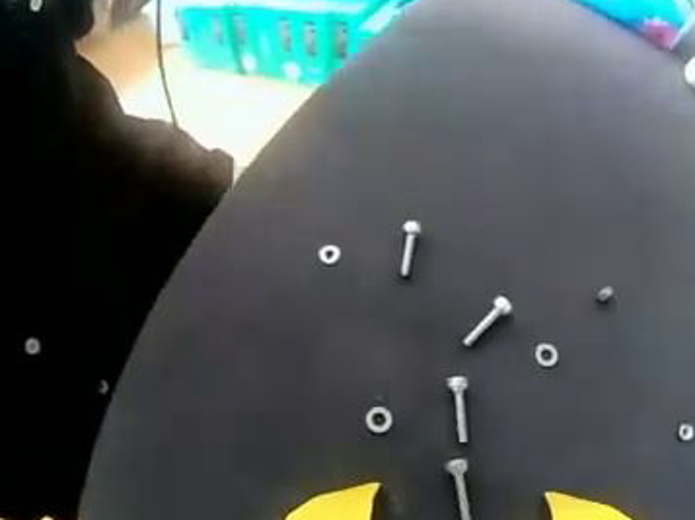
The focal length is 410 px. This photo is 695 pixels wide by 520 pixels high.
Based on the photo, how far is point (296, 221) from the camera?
196 mm

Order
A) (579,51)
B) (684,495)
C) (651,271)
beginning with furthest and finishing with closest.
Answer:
1. (579,51)
2. (651,271)
3. (684,495)

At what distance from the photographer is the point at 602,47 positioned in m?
0.258

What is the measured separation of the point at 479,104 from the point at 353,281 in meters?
0.134

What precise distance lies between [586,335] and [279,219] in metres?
0.151

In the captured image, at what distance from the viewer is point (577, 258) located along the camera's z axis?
0.172 meters

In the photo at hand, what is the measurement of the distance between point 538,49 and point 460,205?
16.7 centimetres

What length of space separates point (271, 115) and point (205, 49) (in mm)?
472

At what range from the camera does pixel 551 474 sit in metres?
0.129

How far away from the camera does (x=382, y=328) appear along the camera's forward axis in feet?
0.547

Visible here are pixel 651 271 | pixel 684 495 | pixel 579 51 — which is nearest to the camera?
pixel 684 495

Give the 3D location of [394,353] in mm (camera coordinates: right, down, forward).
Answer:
(18, 37, 161)

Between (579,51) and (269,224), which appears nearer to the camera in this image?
(269,224)

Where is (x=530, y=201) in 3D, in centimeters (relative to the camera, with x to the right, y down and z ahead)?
(8.9, -3.0, 18.9)

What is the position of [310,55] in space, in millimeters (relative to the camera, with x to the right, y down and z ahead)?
(-159, -654, 1227)

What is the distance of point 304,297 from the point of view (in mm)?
177

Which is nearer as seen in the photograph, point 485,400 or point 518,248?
point 485,400

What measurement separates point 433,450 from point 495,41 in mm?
271

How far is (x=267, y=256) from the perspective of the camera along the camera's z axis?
0.620 ft

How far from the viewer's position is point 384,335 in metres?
0.165

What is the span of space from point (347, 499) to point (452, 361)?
0.262ft

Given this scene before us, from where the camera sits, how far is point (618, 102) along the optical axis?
22.4 cm

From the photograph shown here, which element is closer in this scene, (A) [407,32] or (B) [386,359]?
(B) [386,359]
